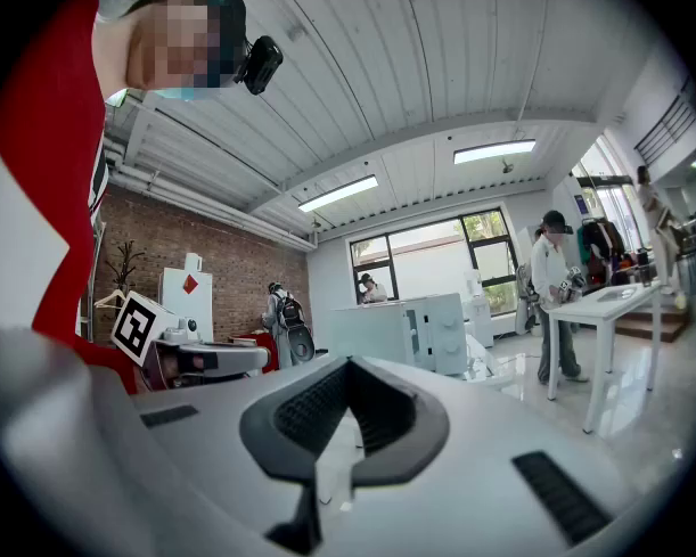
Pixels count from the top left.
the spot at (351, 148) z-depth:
171.9 cm
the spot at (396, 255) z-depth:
342.5 cm
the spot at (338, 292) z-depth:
368.8 cm
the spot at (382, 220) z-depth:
330.2 cm
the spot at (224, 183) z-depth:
190.3 cm
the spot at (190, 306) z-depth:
135.7 cm
